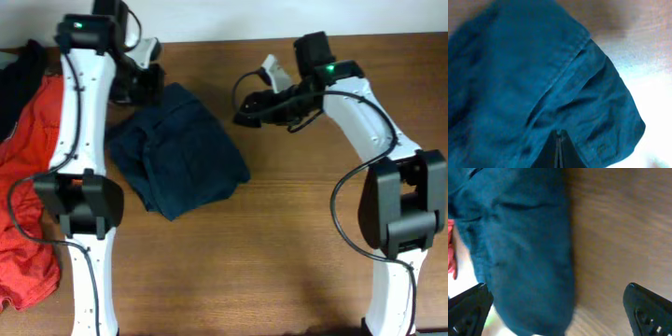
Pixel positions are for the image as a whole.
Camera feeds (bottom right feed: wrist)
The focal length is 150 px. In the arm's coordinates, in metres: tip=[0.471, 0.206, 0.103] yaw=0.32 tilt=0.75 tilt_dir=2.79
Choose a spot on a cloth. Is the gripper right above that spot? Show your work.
Cloth: at (526, 238)
Spot straight below the gripper: (611, 280)
Offset right in the image ≈ -0.071 m
Offset up in the image ≈ 0.050 m
Image right, in the arm's axes = (cos(yaw), sin(yaw)) = (cos(0.32), sin(0.32)) = (0.949, 0.315)
Image up, in the arm's axes = (-sin(yaw), cos(yaw)) = (-0.315, 0.949)
Move = offset right × image right + offset up × image up = -0.071 × (0.949, 0.315) + 0.050 × (-0.315, 0.949) = (-0.083, 0.025) m
New position = tip + move = (0.471, 0.206) + (-0.083, 0.025) = (0.388, 0.231) m
Distance to move = √((-0.083)² + 0.025²) = 0.087 m
Lined up (within 0.02 m)? 0.087 ≥ 0.02, so no
